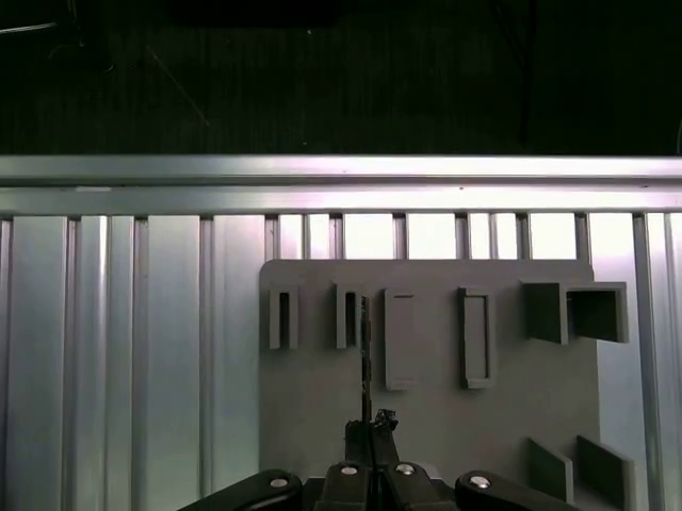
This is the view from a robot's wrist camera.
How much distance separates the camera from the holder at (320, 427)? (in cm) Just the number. 24.7
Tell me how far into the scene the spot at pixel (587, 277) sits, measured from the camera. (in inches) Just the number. 10.4
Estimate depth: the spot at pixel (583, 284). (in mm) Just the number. 223
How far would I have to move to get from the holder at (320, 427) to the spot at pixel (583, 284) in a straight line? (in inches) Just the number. 6.6
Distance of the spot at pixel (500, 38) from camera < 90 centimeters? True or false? False
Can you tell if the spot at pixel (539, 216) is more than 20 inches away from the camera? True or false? False
